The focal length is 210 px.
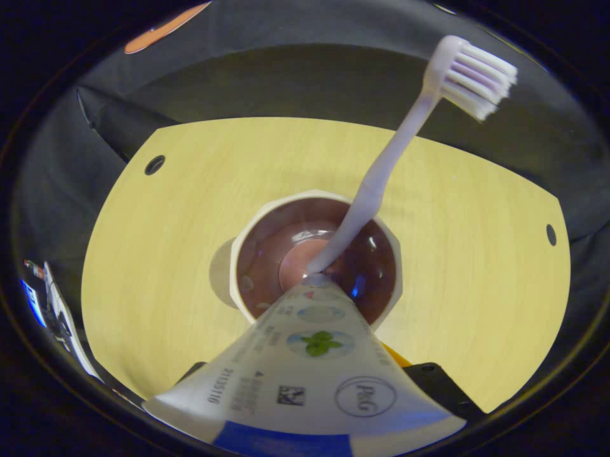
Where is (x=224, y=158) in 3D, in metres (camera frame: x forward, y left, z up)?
(0.245, 0.109, 0.107)

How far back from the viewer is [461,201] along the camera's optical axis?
0.643 feet

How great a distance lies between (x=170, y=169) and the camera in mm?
252

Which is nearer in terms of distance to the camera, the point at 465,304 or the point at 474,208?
the point at 465,304

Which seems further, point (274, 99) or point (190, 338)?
point (274, 99)

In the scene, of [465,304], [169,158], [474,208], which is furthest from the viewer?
[169,158]

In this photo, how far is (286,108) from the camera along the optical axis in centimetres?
28.6

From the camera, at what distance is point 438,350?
0.137m

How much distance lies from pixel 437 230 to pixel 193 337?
29.1 cm

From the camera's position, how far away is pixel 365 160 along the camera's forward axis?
22.6cm

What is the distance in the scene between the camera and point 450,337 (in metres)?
0.141

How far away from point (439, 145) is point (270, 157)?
0.803 feet

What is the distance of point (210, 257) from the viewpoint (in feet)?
0.637

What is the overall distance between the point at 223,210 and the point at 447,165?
11.61 inches

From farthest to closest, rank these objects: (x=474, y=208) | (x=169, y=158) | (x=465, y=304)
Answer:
1. (x=169, y=158)
2. (x=474, y=208)
3. (x=465, y=304)

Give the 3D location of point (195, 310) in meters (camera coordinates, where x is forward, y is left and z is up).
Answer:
(0.173, 0.115, -0.094)

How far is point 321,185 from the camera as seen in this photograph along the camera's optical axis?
8.51 inches

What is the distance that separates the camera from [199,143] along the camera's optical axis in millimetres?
267

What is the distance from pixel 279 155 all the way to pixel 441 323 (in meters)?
0.284

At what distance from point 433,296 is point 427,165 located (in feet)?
0.595

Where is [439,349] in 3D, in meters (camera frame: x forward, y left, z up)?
(0.138, -0.135, -0.140)

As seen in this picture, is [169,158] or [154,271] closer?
[154,271]

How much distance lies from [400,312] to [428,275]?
0.166 feet
